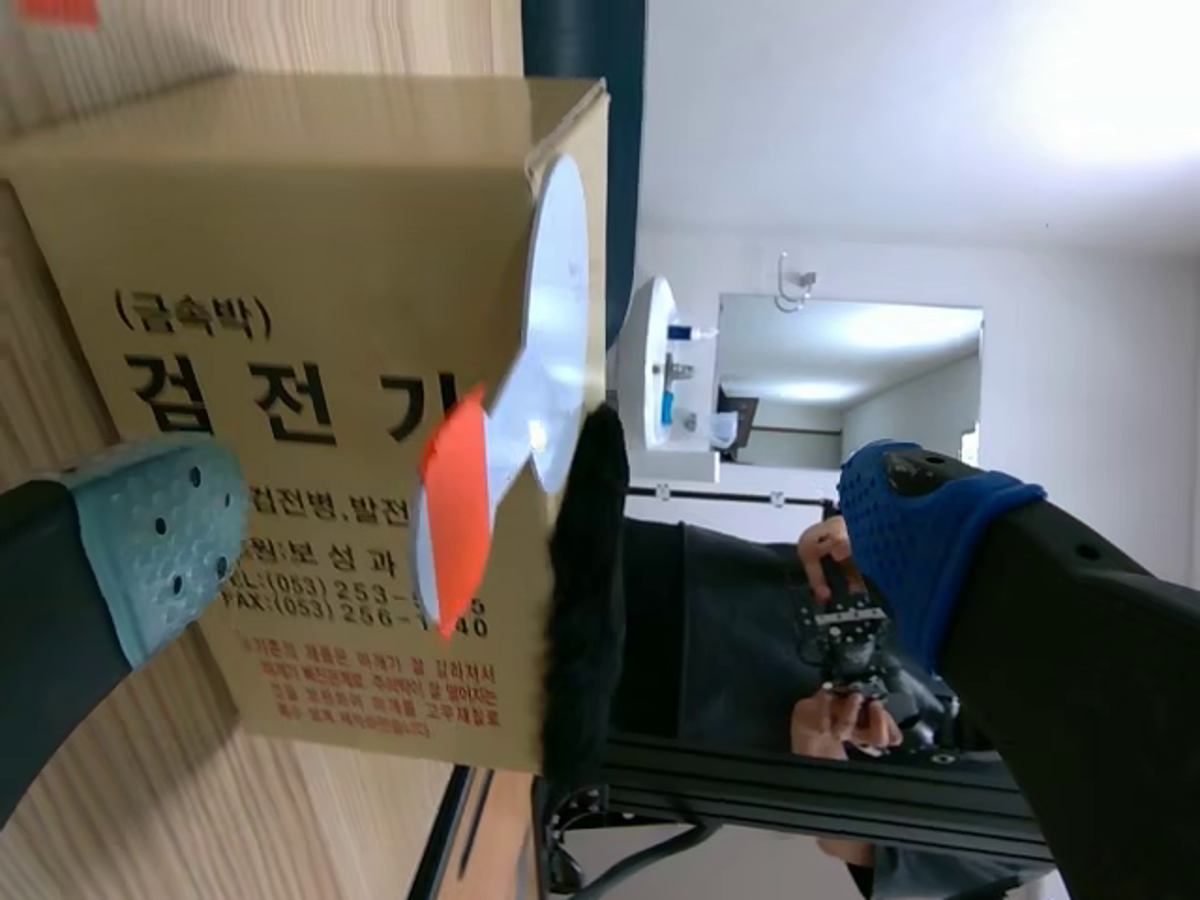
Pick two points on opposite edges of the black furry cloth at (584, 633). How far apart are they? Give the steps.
Real size ~ 10.4 cm
Endpoints: (579, 785), (593, 410)
Size in the image = sqrt((593 - 579)**2 + (785 - 410)**2) = 375 px
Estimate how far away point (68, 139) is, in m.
0.138
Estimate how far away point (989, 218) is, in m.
2.305
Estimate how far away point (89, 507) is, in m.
0.080
